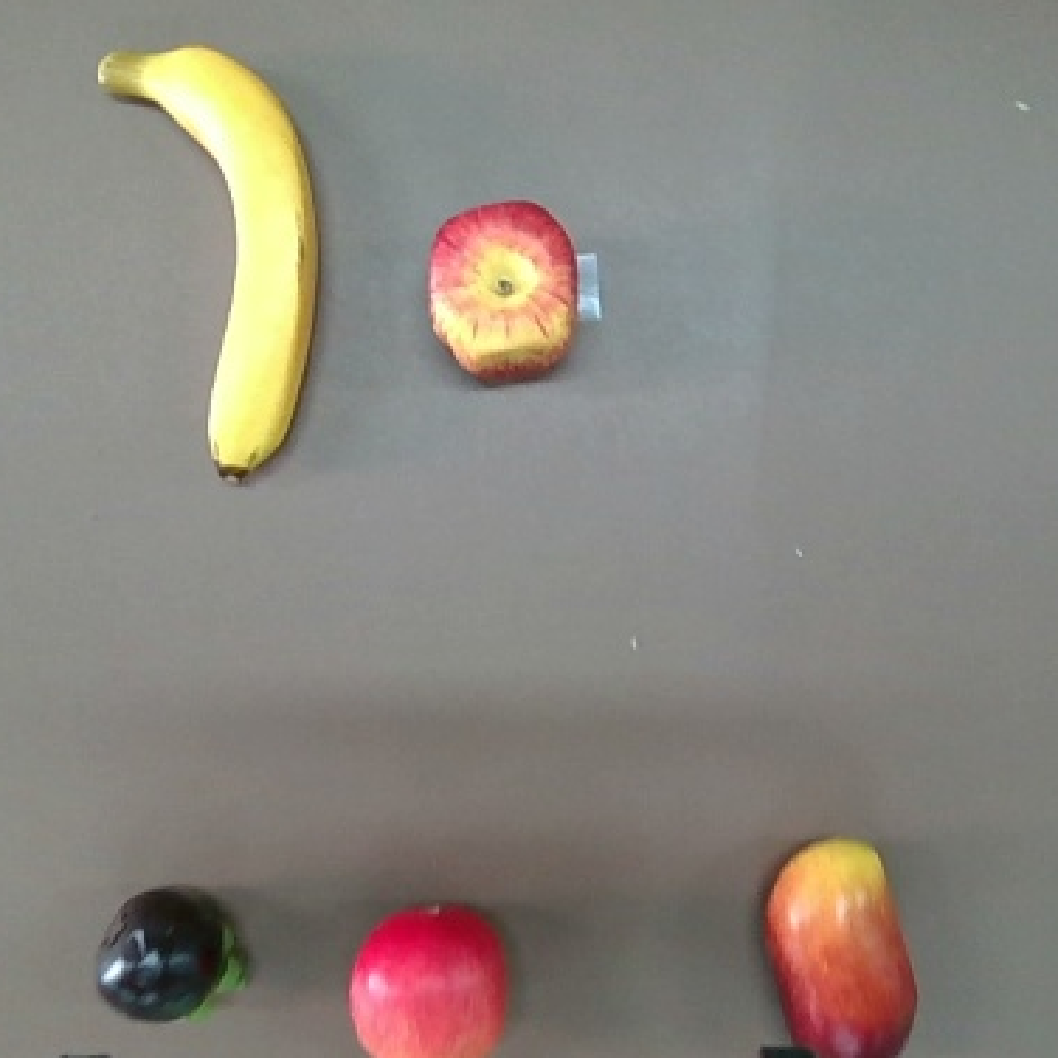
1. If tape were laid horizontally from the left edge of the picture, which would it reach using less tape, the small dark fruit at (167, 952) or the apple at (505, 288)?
The small dark fruit.
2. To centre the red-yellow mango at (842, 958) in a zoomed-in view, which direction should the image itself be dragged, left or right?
Left.
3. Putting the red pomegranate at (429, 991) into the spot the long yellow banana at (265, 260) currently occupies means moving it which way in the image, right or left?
Left.
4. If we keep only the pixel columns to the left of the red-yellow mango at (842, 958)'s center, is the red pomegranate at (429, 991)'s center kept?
Yes.
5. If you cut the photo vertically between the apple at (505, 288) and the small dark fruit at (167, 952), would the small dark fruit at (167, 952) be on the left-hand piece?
Yes.
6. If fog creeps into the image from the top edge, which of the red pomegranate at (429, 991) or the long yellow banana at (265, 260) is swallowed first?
The long yellow banana.
